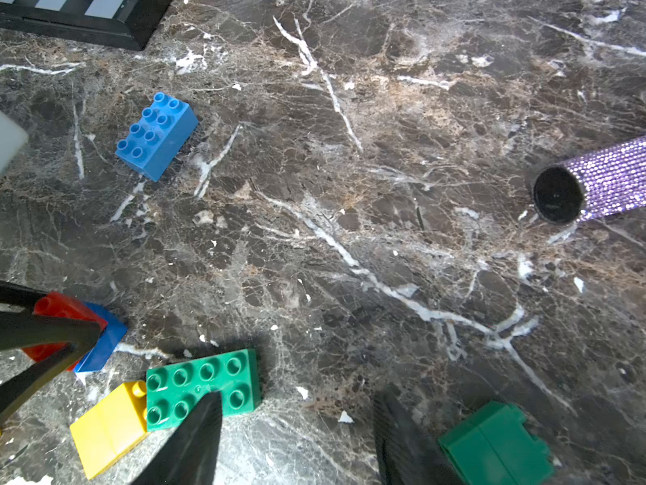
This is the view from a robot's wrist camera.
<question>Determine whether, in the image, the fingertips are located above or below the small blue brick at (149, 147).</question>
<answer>below</answer>
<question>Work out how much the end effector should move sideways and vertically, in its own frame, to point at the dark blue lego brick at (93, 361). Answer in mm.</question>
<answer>left by 130 and down by 51</answer>
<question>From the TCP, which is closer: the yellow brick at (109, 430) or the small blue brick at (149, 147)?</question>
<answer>yellow brick</answer>
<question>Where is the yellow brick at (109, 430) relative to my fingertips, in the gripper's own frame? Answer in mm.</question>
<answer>left by 111, down by 75 and forward by 37</answer>
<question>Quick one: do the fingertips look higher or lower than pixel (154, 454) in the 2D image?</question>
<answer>higher</answer>
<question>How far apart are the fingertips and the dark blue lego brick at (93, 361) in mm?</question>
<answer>153</answer>
